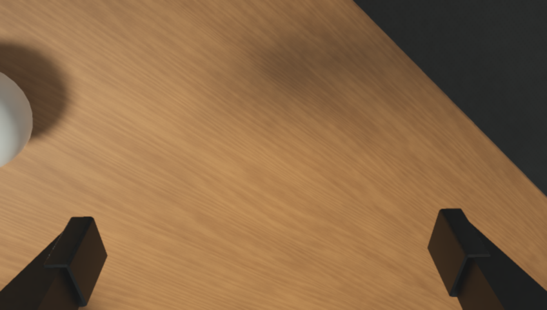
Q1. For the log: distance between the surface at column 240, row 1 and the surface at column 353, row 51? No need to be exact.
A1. 87 mm

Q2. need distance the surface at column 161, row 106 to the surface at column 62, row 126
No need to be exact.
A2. 60 mm

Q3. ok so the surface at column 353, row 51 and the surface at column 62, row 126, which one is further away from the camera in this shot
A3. the surface at column 353, row 51

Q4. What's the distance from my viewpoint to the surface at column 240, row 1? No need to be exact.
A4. 241 mm

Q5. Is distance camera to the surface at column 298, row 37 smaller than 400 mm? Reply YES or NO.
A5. YES

